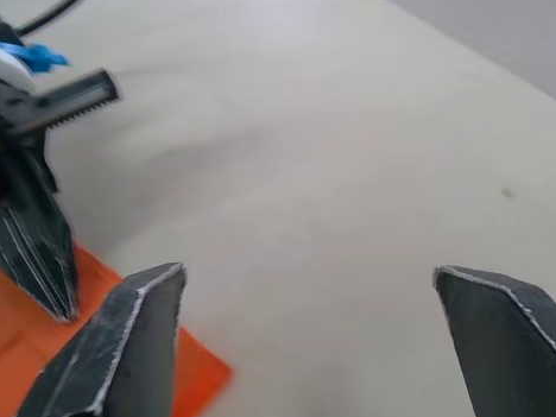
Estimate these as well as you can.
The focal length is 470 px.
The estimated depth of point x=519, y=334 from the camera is 2.8 in.
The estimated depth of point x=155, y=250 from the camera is 7.6 in.
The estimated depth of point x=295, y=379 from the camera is 5.7 in.
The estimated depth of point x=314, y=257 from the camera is 7.0 in.
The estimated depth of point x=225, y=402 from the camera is 5.7 in.
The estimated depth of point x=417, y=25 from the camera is 11.1 in.
